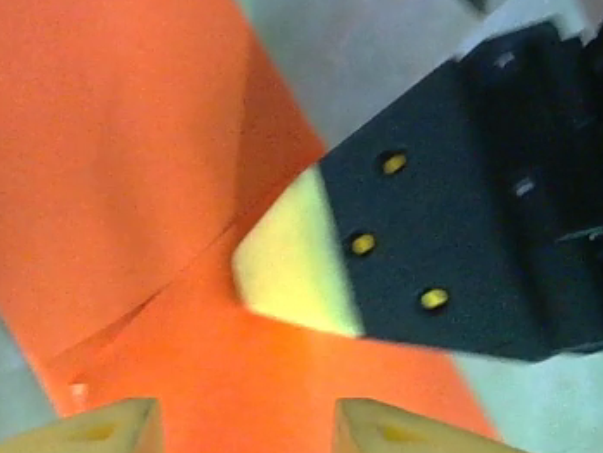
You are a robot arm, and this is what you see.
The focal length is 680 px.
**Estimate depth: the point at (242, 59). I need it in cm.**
18.6

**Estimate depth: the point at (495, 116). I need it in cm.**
13.6

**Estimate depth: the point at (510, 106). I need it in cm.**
13.6

